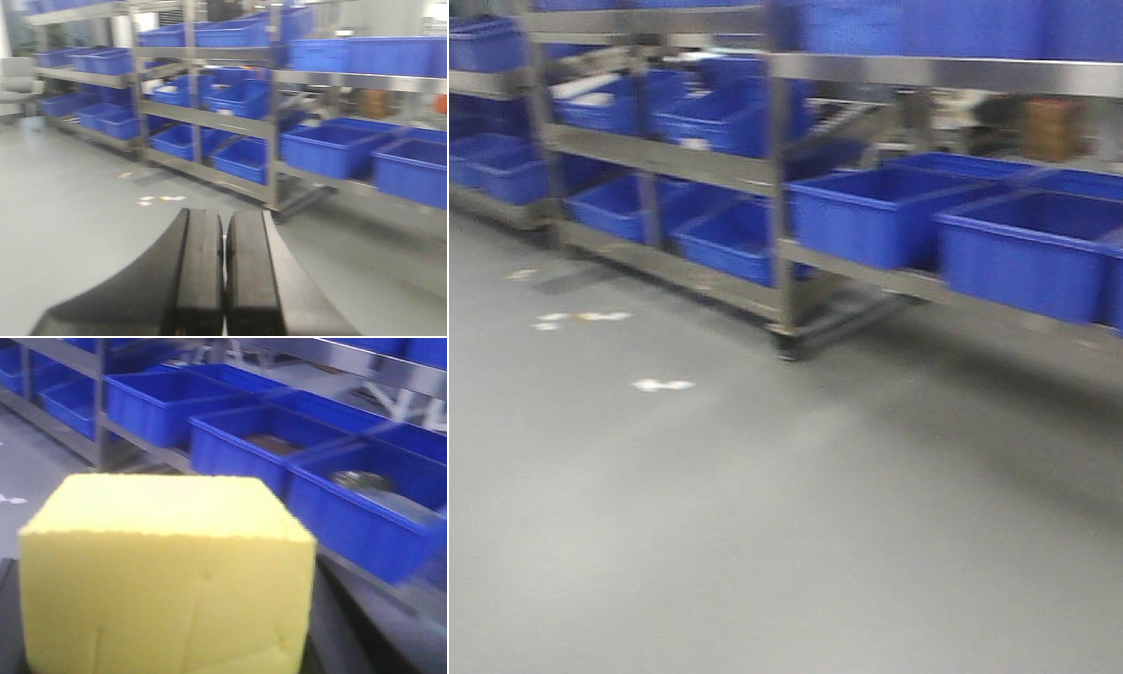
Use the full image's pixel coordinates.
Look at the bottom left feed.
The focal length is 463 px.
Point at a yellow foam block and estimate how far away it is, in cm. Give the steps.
Pixel: (164, 600)
Edges: (21, 587), (311, 587)
Apparent span = 311 - 21 = 290 px
True span ~ 5.3 cm
Distance from the camera = focal length * true span / apparent span = 463 * 5.3 / 290 = 8.5 cm
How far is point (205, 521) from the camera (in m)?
0.086
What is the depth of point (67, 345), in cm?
193.7
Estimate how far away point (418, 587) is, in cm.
110.9
